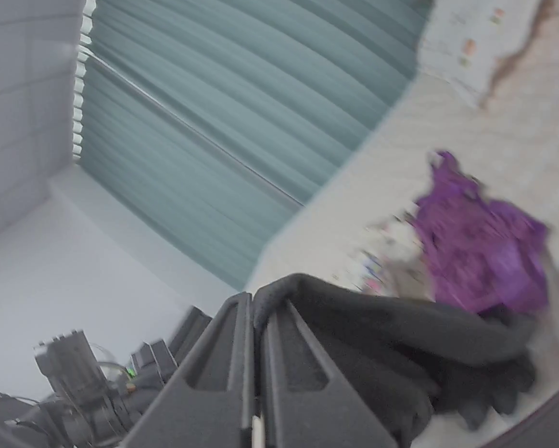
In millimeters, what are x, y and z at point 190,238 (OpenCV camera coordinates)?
(-1015, 188, 2799)

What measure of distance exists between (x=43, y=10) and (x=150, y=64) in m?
1.07

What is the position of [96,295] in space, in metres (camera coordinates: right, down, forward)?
(-2.039, 0.921, 2.426)

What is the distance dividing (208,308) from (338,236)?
2.37 m

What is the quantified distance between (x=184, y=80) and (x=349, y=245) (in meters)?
1.68

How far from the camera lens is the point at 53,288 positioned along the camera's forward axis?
217.6cm

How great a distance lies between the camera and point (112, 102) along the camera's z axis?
1887mm

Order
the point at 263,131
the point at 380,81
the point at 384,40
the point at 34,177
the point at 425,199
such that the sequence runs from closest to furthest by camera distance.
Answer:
the point at 425,199
the point at 384,40
the point at 380,81
the point at 263,131
the point at 34,177

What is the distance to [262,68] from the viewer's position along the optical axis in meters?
1.43

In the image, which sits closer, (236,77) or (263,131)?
(236,77)

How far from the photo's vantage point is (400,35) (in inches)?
44.04

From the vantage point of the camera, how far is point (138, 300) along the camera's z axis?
8.749ft

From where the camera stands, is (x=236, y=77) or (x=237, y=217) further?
(x=237, y=217)

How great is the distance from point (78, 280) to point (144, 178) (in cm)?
146.6

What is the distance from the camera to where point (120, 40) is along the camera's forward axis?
1.46 metres

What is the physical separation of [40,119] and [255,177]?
232.8 centimetres

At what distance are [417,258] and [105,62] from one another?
2636 millimetres

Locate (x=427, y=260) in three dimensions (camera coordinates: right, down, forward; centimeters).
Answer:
(23.9, 6.6, 38.3)

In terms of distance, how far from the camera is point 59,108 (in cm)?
182.7

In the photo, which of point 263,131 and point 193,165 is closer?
point 263,131

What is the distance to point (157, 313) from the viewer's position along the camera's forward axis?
2711 millimetres

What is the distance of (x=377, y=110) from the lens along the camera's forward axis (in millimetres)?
1442

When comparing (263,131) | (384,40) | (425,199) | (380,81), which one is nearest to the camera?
(425,199)
